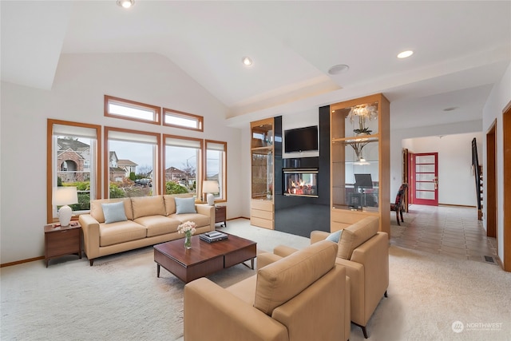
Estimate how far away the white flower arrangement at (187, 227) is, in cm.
291.0
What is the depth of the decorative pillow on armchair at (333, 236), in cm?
218.4
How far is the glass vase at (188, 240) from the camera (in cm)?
288.9
